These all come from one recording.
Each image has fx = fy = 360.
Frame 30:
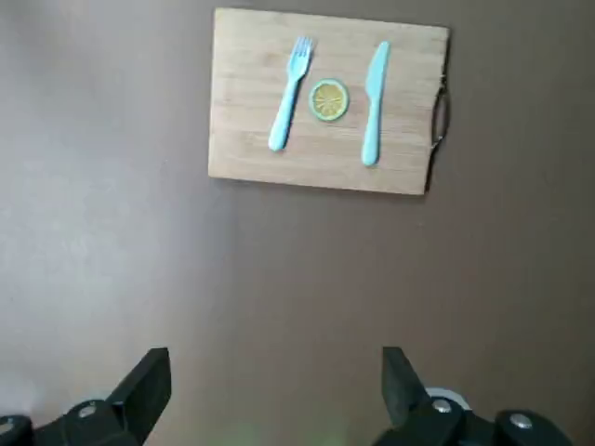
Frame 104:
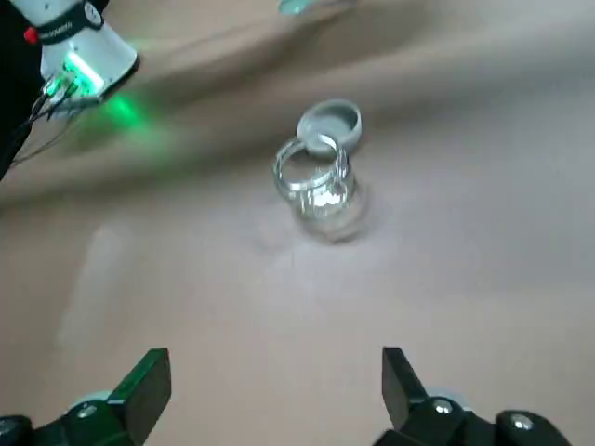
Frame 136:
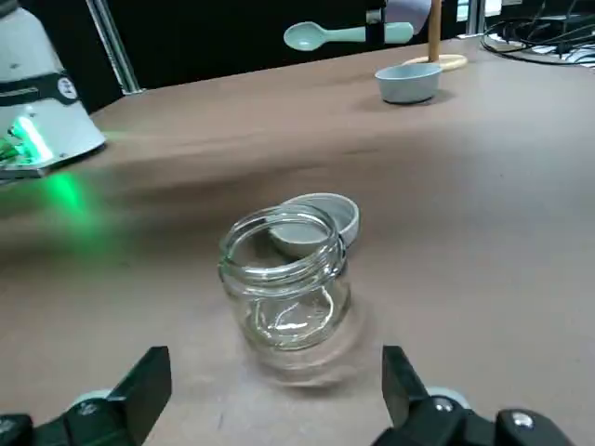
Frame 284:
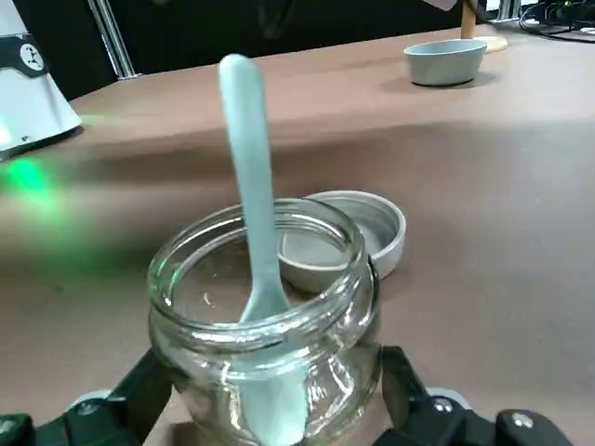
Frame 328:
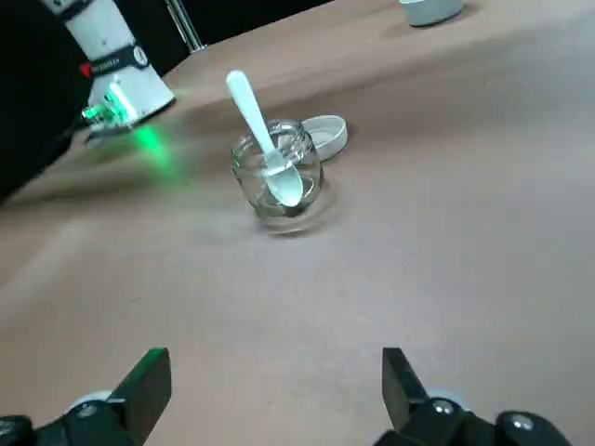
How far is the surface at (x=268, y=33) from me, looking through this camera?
1142mm
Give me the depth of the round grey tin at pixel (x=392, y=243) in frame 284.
196mm
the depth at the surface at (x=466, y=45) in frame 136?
1022mm
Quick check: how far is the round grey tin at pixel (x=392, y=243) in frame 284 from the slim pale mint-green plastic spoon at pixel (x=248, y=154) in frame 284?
115mm
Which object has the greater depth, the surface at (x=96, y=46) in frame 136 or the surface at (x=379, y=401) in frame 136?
The surface at (x=96, y=46) in frame 136
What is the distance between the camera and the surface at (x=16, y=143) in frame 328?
751mm
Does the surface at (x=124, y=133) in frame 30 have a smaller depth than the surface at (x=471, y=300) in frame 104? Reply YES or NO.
NO
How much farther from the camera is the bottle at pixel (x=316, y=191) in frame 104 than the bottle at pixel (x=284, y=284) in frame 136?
167mm
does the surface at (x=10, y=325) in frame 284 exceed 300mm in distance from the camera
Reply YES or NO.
NO
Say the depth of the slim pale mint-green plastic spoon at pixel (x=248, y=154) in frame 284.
106mm
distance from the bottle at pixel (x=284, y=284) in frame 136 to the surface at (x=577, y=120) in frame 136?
480mm
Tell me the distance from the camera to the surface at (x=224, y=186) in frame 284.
340mm
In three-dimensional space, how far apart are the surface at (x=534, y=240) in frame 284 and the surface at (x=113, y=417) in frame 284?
227mm
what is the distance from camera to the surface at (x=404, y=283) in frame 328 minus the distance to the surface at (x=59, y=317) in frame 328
-106mm
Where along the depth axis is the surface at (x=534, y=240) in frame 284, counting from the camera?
213mm
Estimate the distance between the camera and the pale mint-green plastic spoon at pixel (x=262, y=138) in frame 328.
331mm
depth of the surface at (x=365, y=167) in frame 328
374mm
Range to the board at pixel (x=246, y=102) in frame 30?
521mm
